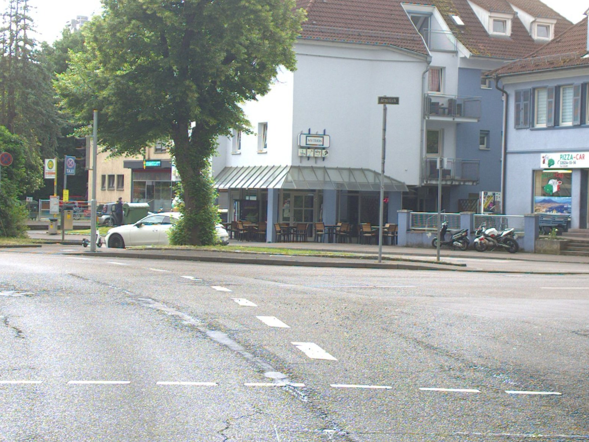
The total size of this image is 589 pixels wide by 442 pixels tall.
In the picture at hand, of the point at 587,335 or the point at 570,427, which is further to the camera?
the point at 587,335

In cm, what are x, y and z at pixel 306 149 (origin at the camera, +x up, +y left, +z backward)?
(308, -52, -5648)

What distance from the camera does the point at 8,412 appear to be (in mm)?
8980

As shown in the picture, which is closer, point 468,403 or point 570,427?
point 570,427

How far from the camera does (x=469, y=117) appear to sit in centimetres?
5902

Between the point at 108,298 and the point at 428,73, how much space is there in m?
40.8

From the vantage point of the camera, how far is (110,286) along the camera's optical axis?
21.8m

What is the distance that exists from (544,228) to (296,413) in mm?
40345

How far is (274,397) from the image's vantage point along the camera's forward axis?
9935 mm

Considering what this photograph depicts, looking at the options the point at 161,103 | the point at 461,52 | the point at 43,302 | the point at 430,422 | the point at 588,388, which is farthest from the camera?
the point at 461,52

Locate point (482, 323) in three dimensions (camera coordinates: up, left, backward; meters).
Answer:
(-1.35, -2.49, -17.27)

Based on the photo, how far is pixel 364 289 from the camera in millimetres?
23815

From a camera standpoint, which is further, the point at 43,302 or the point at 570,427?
the point at 43,302

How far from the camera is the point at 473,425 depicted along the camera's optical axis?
8966 millimetres

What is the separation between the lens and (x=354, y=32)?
188 feet

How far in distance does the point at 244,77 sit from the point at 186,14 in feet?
11.2

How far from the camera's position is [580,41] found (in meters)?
53.5

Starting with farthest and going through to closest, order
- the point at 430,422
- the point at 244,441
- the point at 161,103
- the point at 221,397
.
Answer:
the point at 161,103 > the point at 221,397 > the point at 430,422 > the point at 244,441

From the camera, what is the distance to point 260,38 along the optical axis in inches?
1539

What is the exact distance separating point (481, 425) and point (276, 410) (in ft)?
4.84

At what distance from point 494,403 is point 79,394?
3.19 m

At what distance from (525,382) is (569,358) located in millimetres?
2454

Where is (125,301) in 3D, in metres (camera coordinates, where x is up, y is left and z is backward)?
(-1.15, 2.41, -18.50)
